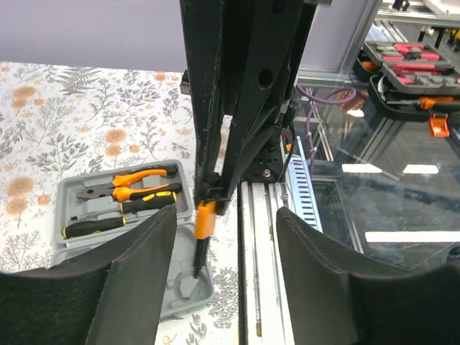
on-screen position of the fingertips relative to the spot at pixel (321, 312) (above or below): above
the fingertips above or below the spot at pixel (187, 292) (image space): above
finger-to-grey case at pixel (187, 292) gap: 26.1 cm
